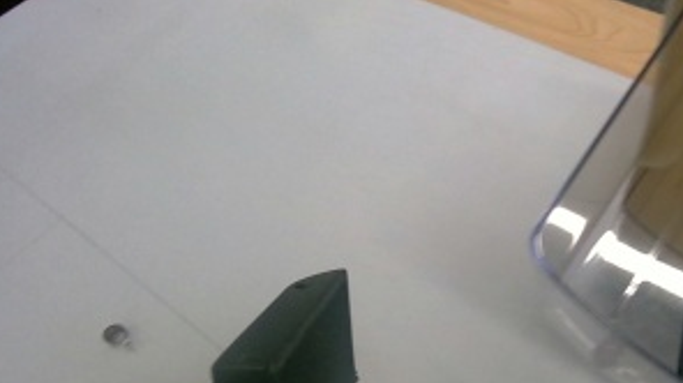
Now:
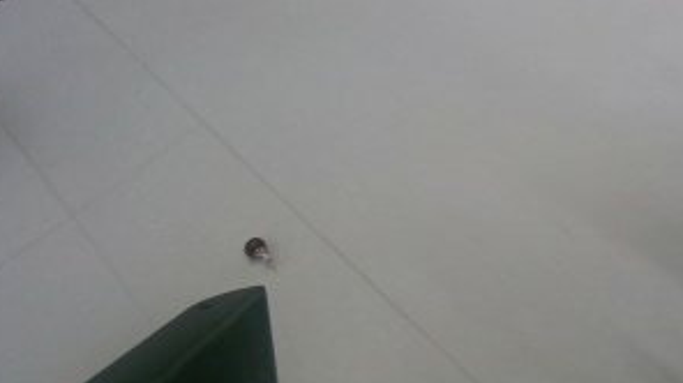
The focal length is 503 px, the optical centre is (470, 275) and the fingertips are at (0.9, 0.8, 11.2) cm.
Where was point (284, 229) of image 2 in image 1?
[143, 312]
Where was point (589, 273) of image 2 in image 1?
[413, 316]
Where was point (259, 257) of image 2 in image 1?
[118, 341]
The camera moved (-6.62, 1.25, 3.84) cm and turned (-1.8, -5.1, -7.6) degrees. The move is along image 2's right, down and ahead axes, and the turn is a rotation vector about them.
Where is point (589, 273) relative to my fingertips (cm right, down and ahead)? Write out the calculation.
Same point in image 1: (413, 316)
Lens distortion: small
Without the rotation = (413, 316) rotated by (1.8, 5.1, 7.6) degrees = (454, 295)
Parallax in x = 454 - 589 = -135 px
Pixels from centre = 454 - 470 = -16 px
Depth = (focal length * move right - pixels from centre * move ahead) / parallax = (503 * (-6.62) - (-16) * 3.84) / (-135) = (-3329.86 - (-61.44)) / (-135) = -3268.42 / (-135) = 24.2 cm
Right of the camera = (x - centre x) * depth / focal length = (589 - 470) * 24.2 / 503 = 5.7 cm
Down from the camera = (y - centre y) * depth / focal length = (273 - 275) * 24.2 / 503 = -0.1 cm
From the fingertips = (right, down, depth) - fingertips = (5.7, -0.1, 24.2) - (0.9, 0.8, 11.2) = (4.8, -0.9, 13.0) cm
Would closing now pinch that exact spot? no
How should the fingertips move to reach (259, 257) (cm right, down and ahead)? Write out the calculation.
Same point in image 1: (118, 341)
Lens distortion: small
Without the rotation = (118, 341) rotated by (1.8, 5.1, 7.6) degrees = (177, 280)
Parallax in x = 177 - 259 = -82 px
Pixels from centre = 177 - 470 = -293 px
Depth = (focal length * move right - pixels from centre * move ahead) / parallax = (503 * (-6.62) - (-293) * 3.84) / (-82) = (-3329.86 - (-1125.12)) / (-82) = -2204.74 / (-82) = 26.9 cm
Right of the camera ~ -11.4 cm
Down from the camera ~ -1.0 cm
From the fingertips = (right, down, depth) - fingertips = (-11.4, -1.0, 26.9) - (0.9, 0.8, 11.2) = (-12.3, -1.8, 15.7) cm
Would closing now pinch that exact spot? no
